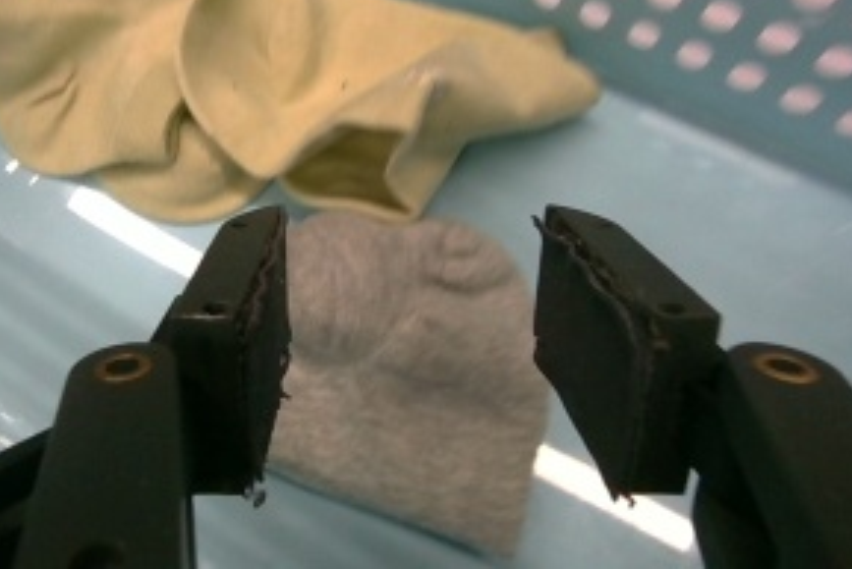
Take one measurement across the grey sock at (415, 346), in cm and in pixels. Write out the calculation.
True size ~ 7.3 cm
Edges: (400, 517), (427, 221)
Apparent size = sqrt((427 - 400)**2 + (517 - 221)**2) = 297 px
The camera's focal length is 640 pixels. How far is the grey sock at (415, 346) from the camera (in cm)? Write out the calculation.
Distance = focal length * true size / apparent size = 640 * 7.3 / 297 = 15.7 cm
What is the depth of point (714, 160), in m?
0.189
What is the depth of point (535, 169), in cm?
19.1
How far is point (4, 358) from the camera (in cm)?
17.3
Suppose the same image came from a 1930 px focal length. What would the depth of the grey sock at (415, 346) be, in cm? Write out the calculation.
Distance = focal length * true size / apparent size = 1930 * 7.3 / 297 = 47.4 cm
